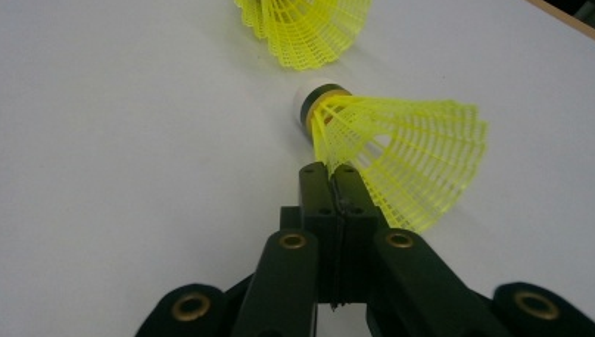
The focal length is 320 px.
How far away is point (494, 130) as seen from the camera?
191mm

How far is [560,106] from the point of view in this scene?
22.0 centimetres

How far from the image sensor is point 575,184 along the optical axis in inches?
6.98

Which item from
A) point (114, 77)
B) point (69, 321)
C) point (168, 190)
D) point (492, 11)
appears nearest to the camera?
point (69, 321)

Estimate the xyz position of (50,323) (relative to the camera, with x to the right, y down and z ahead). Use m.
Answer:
(-0.075, 0.047, 0.097)

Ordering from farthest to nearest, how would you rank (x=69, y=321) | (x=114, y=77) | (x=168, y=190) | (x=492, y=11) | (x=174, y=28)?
(x=492, y=11), (x=174, y=28), (x=114, y=77), (x=168, y=190), (x=69, y=321)

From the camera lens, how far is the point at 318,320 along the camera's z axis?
11.0 centimetres

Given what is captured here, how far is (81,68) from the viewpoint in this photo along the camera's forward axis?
15.7 cm

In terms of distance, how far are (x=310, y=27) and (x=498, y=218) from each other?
150 millimetres

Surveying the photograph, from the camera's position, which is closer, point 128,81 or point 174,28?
point 128,81

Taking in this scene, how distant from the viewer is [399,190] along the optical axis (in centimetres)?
13.3

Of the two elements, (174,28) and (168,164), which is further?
(174,28)

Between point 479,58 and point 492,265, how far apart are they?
166 millimetres

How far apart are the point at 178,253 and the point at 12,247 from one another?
0.174 ft

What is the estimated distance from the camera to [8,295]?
0.099 meters

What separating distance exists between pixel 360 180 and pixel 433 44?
7.44 inches

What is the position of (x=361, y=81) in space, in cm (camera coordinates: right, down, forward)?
(3.8, -5.2, 19.2)

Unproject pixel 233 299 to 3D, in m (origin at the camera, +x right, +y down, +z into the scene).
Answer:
(-0.012, 0.025, 0.061)

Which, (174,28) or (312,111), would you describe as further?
(174,28)

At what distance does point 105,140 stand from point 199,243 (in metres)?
0.063

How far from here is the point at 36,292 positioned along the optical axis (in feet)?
0.329

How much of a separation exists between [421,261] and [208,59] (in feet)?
0.516

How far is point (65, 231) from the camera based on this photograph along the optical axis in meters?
0.112
